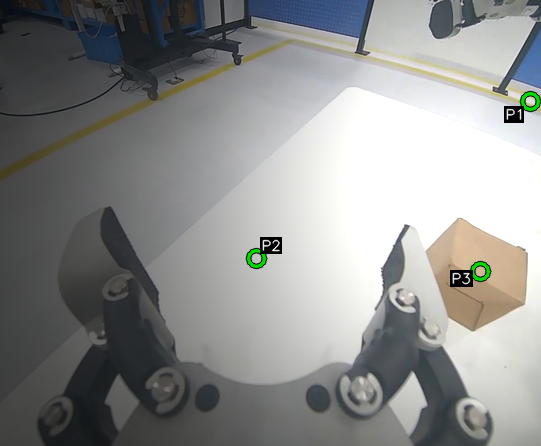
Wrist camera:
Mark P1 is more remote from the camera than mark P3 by one hundred ninety-six centimetres.
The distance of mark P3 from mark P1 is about three hundred seventeen centimetres.
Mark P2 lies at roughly thirty-four centimetres from the camera.
